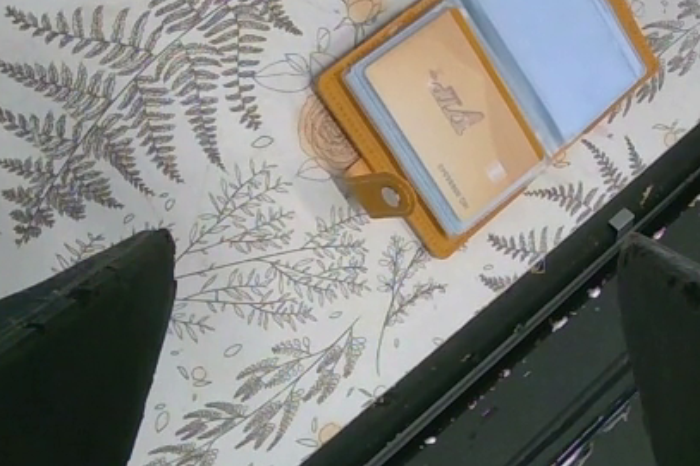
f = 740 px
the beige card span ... 3.4 in
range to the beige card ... 13.2 in
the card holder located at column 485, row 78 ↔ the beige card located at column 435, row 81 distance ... 1.0 in
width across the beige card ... 2.0 in
